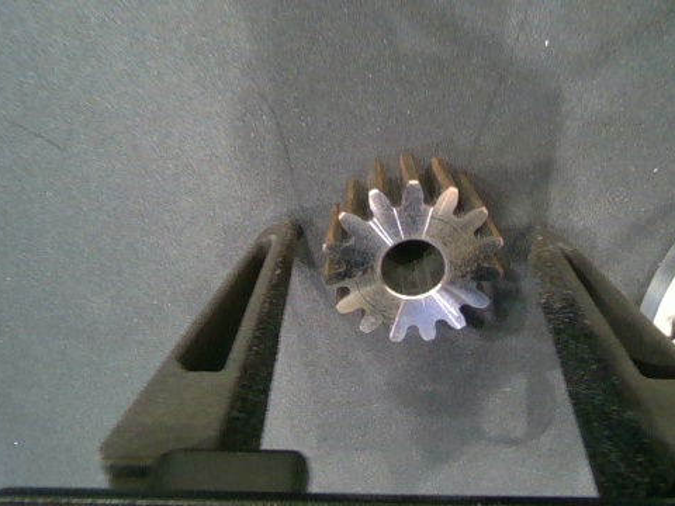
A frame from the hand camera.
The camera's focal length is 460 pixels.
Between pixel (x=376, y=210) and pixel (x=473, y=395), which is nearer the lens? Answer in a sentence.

Of the two, pixel (x=473, y=395) and pixel (x=376, y=210), the one nearest the camera is pixel (x=376, y=210).

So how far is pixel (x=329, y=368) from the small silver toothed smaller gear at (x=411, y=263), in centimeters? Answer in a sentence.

The segment joining pixel (x=329, y=368) and the small silver toothed smaller gear at (x=411, y=263) has a length of 5.4 centimetres.

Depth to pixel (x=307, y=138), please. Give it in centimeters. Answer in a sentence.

From the lens, pixel (x=307, y=138) is about 12.0 centimetres away.

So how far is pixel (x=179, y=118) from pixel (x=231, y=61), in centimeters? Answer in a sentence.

The estimated distance from pixel (x=231, y=61) to pixel (x=179, y=118) is 2.0 centimetres.

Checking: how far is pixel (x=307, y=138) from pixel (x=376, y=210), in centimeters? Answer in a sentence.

A straight line from pixel (x=307, y=138) to pixel (x=376, y=210) would be 3.0 centimetres long.

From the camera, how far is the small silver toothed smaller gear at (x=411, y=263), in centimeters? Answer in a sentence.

Measured from the camera, the small silver toothed smaller gear at (x=411, y=263) is 12.0 centimetres away.

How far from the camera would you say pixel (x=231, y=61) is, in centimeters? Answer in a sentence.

Looking through the camera, pixel (x=231, y=61) is about 11.3 centimetres away.

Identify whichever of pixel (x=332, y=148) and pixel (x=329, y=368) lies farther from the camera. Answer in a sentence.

Checking pixel (x=332, y=148) against pixel (x=329, y=368), the farther from the camera turns out to be pixel (x=329, y=368).

